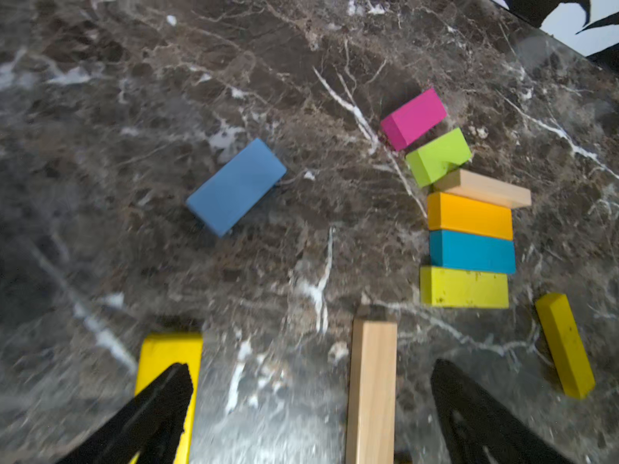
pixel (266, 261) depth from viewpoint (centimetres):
17.7
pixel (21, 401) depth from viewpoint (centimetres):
12.6
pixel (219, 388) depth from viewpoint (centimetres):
15.7
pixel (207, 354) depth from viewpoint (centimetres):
15.7
